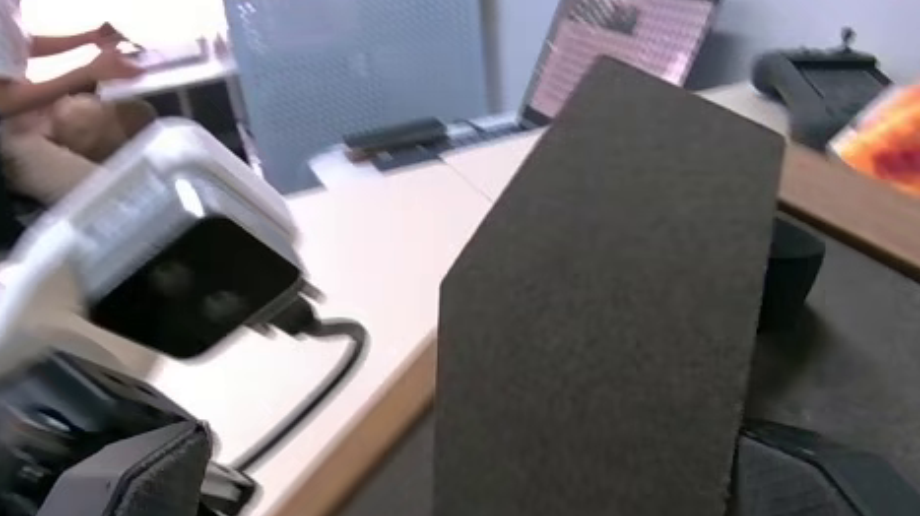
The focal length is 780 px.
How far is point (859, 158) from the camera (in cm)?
47.5
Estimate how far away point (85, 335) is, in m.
0.18
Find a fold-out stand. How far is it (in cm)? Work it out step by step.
Position in the image: (590, 465)
Edges: (436, 436), (728, 482)
Size in the image = sqrt((728 - 436)^2 + (482 - 436)^2) = 296 px
Actual size ≈ 3.5 cm
Distance from the camera = focal length * actual size / size in the image = 780 * 3.5 / 296 = 9.2 cm
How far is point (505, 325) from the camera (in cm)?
9.8
